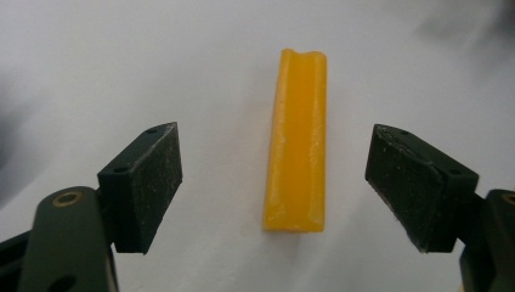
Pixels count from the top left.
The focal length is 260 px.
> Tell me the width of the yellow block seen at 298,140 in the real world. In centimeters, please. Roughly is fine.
3 cm
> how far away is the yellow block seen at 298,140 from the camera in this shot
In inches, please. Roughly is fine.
6 in
